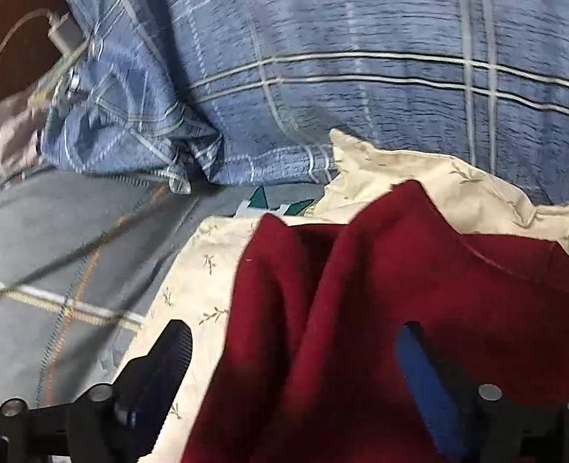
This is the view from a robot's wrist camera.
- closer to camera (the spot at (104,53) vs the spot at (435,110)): the spot at (435,110)
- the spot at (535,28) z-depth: 11.1 centimeters
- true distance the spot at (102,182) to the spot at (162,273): 11.2 centimeters
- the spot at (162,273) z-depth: 31.0 centimeters
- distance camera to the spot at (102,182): 30.6 centimeters
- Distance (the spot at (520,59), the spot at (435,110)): 6.3 centimeters
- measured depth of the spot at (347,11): 16.8 centimeters
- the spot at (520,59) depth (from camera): 12.6 centimeters
